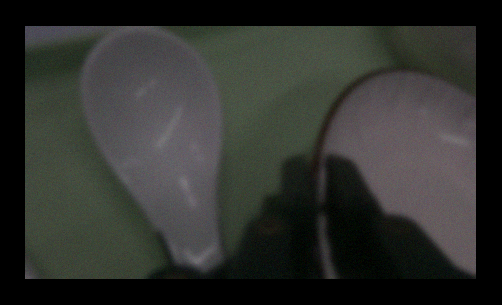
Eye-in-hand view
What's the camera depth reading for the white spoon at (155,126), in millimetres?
approximately 100 millimetres

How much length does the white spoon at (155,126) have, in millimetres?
approximately 78 millimetres

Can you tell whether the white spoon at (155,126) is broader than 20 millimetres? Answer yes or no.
yes

